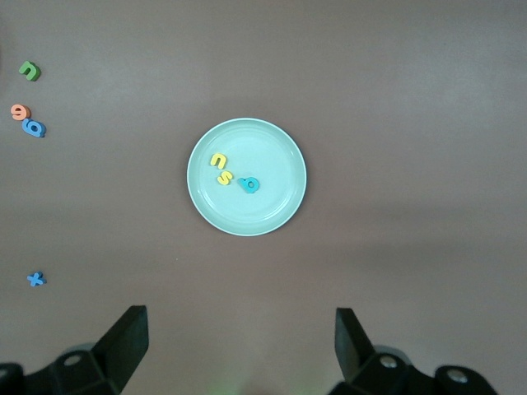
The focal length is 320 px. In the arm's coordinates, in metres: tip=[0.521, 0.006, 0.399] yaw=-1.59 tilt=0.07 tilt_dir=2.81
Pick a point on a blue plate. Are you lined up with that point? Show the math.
Blue plate: at (258, 151)
Where the gripper would land: (262, 191)
Gap right in the picture ≈ -0.004 m
Gap up in the picture ≈ 0.069 m
Picture right, in the arm's axes = (cos(yaw), sin(yaw)) = (cos(-1.59), sin(-1.59)) = (-0.019, -1.000)
Picture up, in the arm's axes = (-sin(yaw), cos(yaw)) = (1.000, -0.019)
Move = gap right × picture right + gap up × picture up = -0.004 × (-0.019, -1.000) + 0.069 × (1.000, -0.019) = (0.069, 0.003) m
Target = tip + move = (0.521, 0.006) + (0.069, 0.003) = (0.590, 0.009) m
Distance to move = √(0.069² + 0.003²) = 0.069 m
Lined up (within 0.02 m)? 0.069 ≥ 0.02, so no
